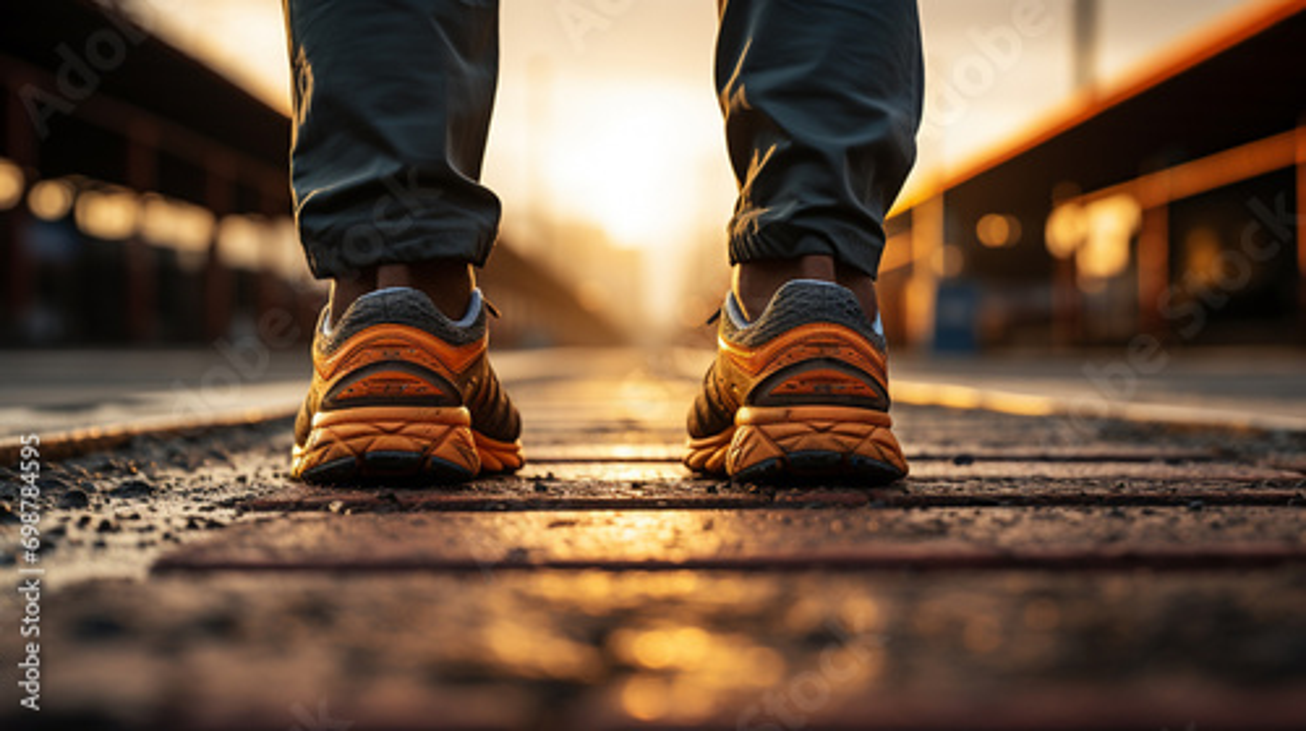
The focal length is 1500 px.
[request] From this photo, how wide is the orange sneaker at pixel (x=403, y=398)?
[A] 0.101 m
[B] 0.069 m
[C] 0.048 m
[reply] A
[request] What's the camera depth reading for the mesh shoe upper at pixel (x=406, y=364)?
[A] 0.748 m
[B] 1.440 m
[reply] A
